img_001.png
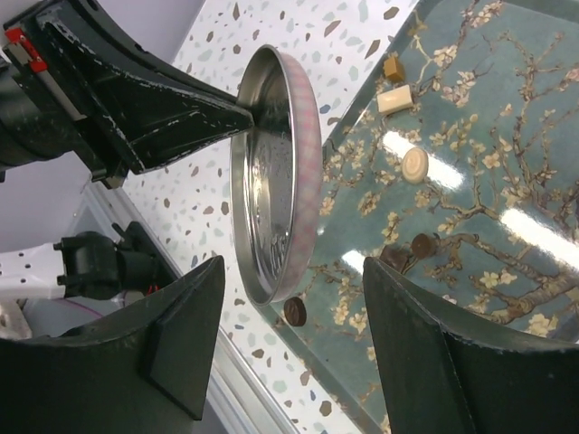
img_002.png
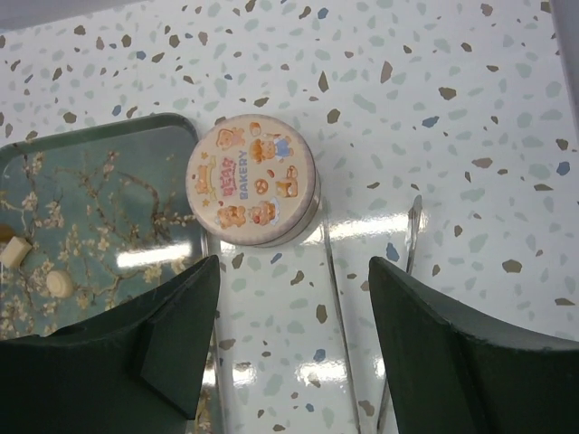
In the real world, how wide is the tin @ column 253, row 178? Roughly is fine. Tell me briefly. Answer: My estimate is 14cm.
